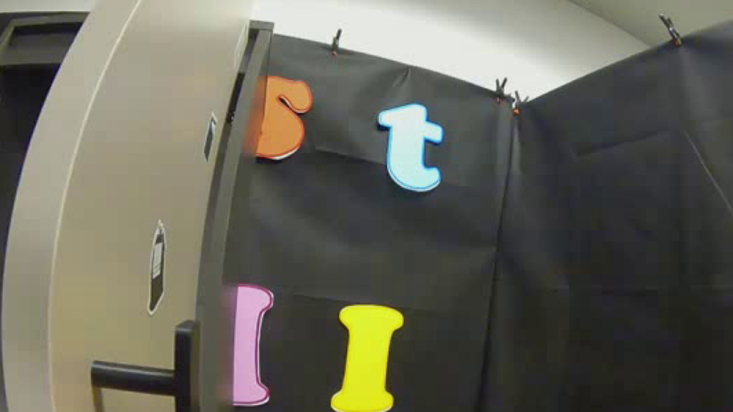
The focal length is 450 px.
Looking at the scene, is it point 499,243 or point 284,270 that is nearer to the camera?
point 284,270

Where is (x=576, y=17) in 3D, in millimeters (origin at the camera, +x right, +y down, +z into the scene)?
(858, -946, 1583)

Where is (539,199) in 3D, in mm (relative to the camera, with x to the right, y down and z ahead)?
(396, -24, 963)

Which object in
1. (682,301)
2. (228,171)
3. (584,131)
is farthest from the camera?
(584,131)

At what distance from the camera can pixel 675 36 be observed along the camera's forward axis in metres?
0.640

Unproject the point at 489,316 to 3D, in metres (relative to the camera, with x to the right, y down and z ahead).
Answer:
(0.297, 0.301, 1.006)

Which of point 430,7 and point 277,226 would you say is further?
point 430,7

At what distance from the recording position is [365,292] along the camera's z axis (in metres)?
0.945

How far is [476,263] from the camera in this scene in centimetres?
103.2

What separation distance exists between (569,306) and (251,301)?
2.110ft

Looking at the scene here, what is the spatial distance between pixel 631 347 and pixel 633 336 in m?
0.022

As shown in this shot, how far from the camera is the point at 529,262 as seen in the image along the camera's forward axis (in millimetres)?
929

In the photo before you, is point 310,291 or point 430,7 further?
point 430,7

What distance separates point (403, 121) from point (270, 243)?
1.499 feet

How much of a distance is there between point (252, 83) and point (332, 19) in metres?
0.869

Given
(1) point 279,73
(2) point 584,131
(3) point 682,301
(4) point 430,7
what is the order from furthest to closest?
(4) point 430,7 → (1) point 279,73 → (2) point 584,131 → (3) point 682,301

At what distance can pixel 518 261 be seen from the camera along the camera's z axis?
3.179 feet

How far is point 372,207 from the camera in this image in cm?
99.1

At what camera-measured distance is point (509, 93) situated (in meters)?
1.214

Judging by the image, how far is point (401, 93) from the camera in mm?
1091

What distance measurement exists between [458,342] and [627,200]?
1.757ft

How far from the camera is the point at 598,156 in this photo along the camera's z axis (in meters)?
0.805

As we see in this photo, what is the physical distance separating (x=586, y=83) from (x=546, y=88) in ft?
1.434
